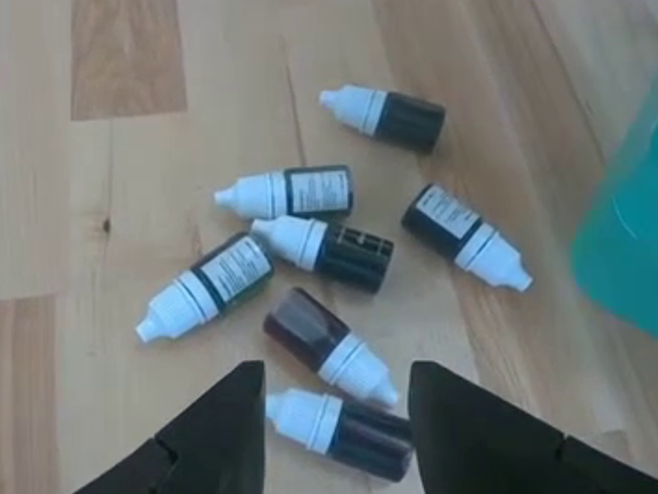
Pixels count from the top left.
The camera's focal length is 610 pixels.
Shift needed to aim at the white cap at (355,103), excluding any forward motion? Right by 1.8 cm / up by 3.8 cm.
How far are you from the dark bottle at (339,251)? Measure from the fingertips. Approximately 9.7 cm.
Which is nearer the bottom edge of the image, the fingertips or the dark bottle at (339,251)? The fingertips.
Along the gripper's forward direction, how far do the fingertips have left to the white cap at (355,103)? Approximately 14.3 cm.
